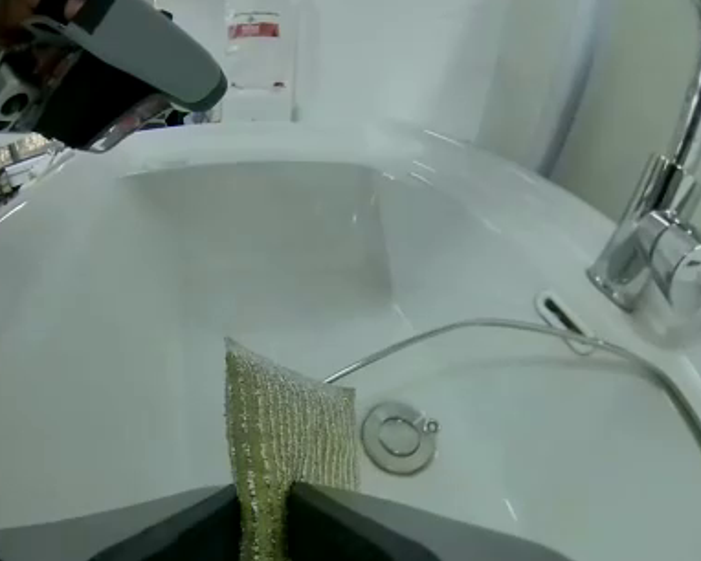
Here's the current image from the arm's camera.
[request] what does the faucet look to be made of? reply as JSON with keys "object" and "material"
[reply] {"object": "faucet", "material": "chromed metal"}
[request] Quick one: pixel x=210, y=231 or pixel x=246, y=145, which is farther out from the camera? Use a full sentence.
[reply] In this photo, of pixel x=246, y=145 and pixel x=210, y=231, the more distant one is pixel x=246, y=145.
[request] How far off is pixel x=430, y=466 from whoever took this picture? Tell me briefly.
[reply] Pixel x=430, y=466 sits 196mm from the camera.
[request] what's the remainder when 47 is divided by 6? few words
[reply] Remainder of 5
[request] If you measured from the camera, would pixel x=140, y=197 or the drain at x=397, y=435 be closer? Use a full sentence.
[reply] From the camera's viewpoint, the closer of pixel x=140, y=197 and the drain at x=397, y=435 is the drain at x=397, y=435.
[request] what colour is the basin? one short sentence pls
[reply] The basin is white.
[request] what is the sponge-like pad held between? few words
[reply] The gripper's two dark fingers
